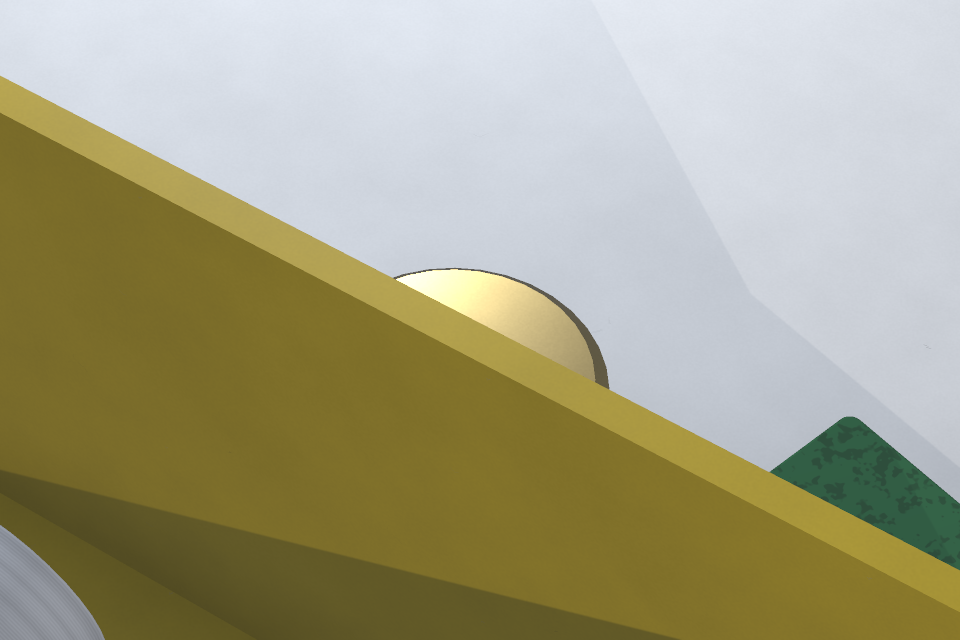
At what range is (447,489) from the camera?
0.751 m

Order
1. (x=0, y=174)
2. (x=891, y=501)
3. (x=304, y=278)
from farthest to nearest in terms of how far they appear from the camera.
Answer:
(x=891, y=501) → (x=0, y=174) → (x=304, y=278)

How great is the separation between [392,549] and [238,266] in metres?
0.090

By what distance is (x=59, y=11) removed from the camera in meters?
1.010

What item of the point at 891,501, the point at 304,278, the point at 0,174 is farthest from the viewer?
the point at 891,501

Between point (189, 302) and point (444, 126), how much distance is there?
0.769 feet

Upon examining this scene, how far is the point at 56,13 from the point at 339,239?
130 millimetres

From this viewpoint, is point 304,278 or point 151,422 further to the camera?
point 151,422

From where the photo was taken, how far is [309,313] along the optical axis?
0.733 m

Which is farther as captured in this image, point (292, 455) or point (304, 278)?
point (292, 455)

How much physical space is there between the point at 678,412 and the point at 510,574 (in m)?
0.164

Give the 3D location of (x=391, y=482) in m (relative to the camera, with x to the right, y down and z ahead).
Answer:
(-0.021, 0.038, 0.763)

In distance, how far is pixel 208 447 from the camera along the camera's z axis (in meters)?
0.803

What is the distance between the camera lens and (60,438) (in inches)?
33.29

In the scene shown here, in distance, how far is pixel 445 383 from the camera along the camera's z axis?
720 millimetres

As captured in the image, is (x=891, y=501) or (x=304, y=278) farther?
(x=891, y=501)

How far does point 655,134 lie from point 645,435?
298mm

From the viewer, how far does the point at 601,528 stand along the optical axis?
72.4 cm

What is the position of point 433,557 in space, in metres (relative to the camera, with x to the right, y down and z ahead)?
(-0.011, 0.057, 0.776)

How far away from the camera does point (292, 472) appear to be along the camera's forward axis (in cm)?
78.7

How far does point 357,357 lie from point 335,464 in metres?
0.047

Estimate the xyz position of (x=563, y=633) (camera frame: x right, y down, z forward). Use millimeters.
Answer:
(20, 74, 765)

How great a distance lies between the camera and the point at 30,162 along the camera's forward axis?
759 mm
